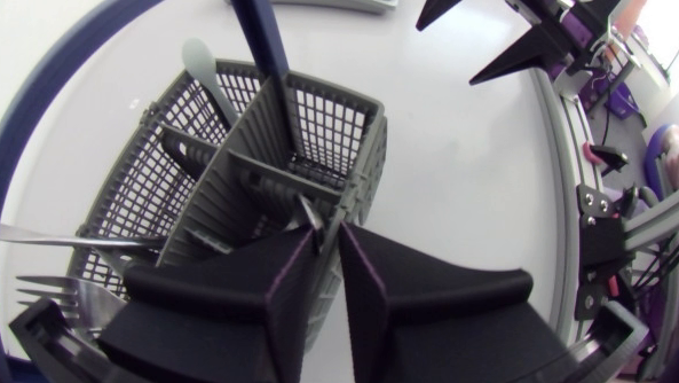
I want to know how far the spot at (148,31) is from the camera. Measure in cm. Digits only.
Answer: 36.6
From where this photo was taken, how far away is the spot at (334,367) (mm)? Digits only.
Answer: 188
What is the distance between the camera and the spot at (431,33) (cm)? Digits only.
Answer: 35.2
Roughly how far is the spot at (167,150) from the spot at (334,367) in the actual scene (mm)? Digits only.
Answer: 219
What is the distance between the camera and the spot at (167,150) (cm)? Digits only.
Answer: 15.5
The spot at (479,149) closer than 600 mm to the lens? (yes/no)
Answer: yes
